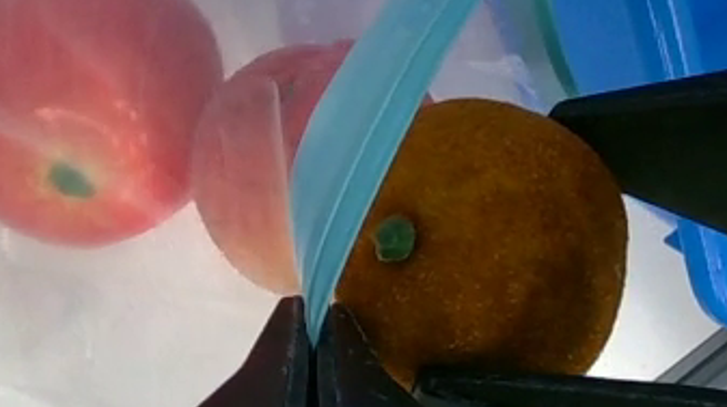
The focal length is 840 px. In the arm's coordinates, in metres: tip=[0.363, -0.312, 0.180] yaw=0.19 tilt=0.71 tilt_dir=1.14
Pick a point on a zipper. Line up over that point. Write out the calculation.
Zipper: at (426, 11)
Spot straight below the gripper: (170, 185)
Offset right in the picture ≈ 0.012 m
Offset up in the picture ≈ 0.054 m
Picture right, in the arm's axes = (cos(yaw), sin(yaw)) = (cos(0.19), sin(0.19)) = (0.982, 0.189)
Picture up, in the arm's axes = (-sin(yaw), cos(yaw)) = (-0.189, 0.982)
Move = offset right * picture right + offset up * picture up = 0.012 * (0.982, 0.189) + 0.054 * (-0.189, 0.982) = (0.002, 0.055) m
Target = tip + move = (0.363, -0.312) + (0.002, 0.055) = (0.365, -0.257) m
Length of the move = sqrt(0.002^2 + 0.055^2) = 0.055 m
Lined up before the move (within 0.02 m)? 0.055 >= 0.02, so no
